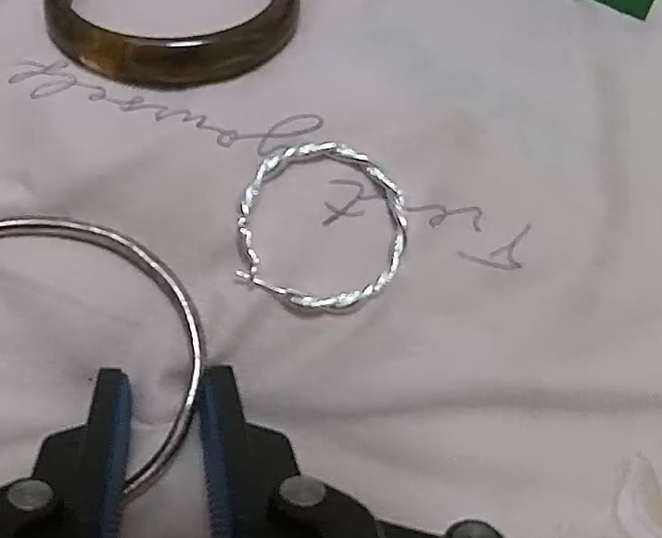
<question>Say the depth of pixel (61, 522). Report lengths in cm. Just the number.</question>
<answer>7</answer>
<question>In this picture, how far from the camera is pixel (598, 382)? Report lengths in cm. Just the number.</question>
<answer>11</answer>
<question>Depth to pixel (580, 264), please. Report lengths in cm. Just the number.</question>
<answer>12</answer>
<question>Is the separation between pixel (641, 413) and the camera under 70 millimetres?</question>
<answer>nope</answer>
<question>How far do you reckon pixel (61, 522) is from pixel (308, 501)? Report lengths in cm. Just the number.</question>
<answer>4</answer>
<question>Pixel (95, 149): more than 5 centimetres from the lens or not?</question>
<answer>yep</answer>
